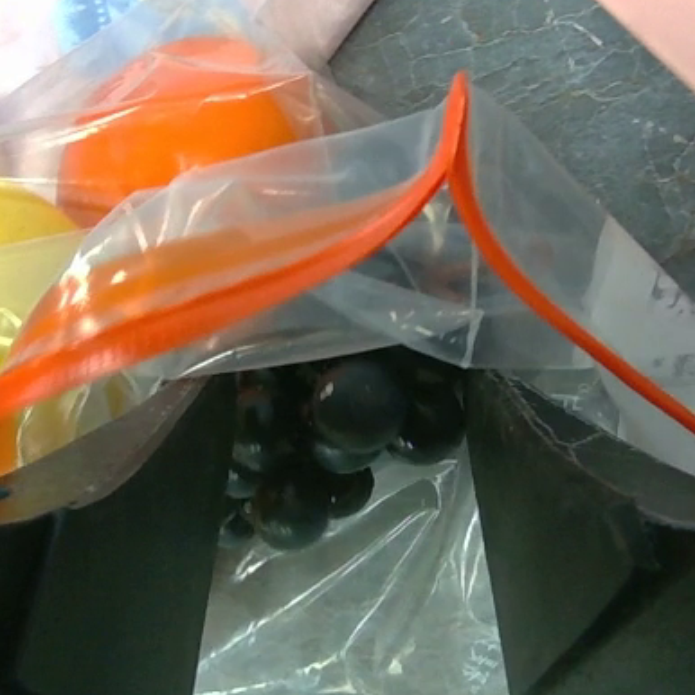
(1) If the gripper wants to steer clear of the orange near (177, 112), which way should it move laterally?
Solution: right
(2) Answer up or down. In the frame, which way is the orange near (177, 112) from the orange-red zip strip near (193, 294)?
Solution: up
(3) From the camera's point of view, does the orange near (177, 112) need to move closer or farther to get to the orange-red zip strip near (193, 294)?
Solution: closer
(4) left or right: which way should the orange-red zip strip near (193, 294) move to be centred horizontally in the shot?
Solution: right
